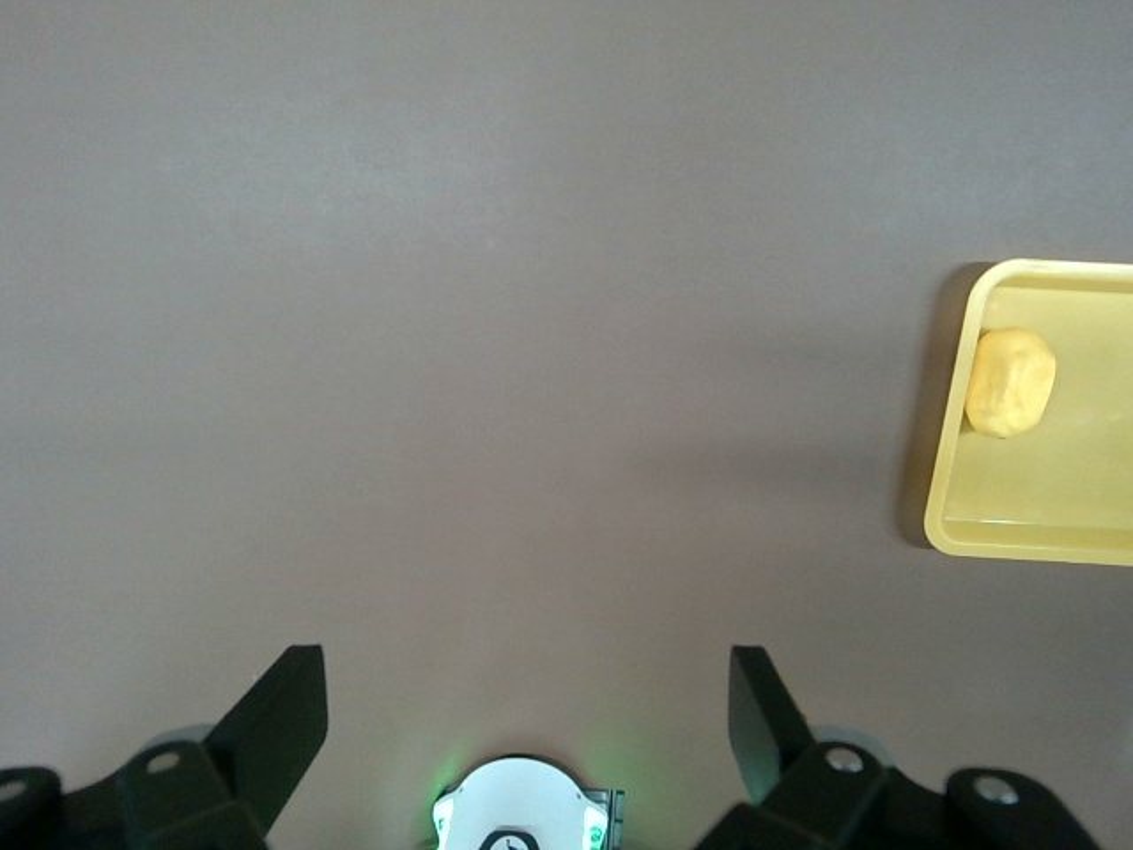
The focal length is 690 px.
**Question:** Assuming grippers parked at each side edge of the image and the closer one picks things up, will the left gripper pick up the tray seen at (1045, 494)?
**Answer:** No

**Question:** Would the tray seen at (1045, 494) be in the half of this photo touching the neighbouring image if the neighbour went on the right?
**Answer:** Yes

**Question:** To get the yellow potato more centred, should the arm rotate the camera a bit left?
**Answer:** No

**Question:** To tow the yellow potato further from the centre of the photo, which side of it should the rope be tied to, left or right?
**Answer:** Right

